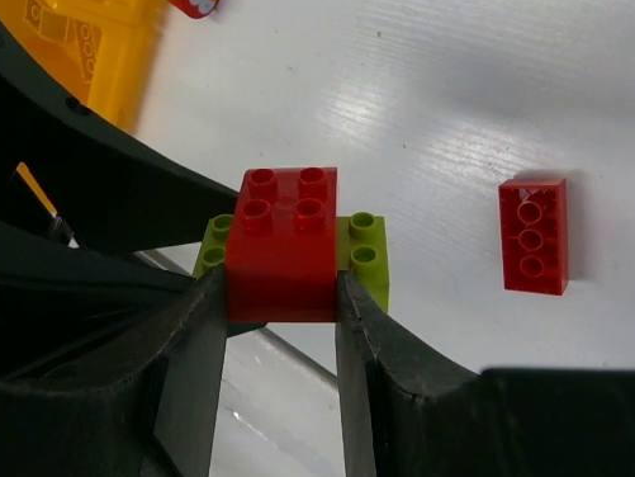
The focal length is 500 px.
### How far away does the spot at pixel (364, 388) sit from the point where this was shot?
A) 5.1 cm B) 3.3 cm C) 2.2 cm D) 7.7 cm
D) 7.7 cm

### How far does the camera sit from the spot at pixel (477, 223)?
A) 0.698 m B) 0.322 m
B) 0.322 m

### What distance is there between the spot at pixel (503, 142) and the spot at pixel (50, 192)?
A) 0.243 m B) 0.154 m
A) 0.243 m

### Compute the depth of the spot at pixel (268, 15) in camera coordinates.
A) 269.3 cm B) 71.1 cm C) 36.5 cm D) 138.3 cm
C) 36.5 cm

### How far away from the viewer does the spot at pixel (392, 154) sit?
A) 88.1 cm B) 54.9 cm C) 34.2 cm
C) 34.2 cm

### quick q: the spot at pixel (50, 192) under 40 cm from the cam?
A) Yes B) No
A) Yes

